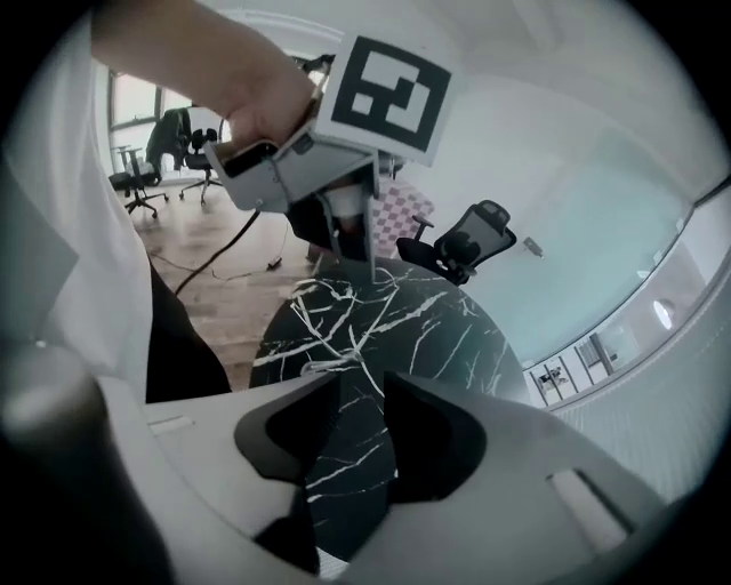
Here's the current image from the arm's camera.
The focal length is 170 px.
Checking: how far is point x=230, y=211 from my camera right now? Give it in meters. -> About 1.45 m.
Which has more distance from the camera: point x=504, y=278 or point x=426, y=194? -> Point x=426, y=194 is the more distant one.
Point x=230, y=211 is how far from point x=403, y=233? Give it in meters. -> They're about 1.83 m apart.
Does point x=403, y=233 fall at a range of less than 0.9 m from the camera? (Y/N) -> N.
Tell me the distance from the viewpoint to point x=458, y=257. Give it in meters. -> 1.40 m or so.
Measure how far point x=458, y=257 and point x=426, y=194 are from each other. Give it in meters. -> About 1.18 m, straight-line.
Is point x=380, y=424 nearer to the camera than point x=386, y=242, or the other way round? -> Point x=380, y=424.
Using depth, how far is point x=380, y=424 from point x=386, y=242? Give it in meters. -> They're about 1.56 m apart.
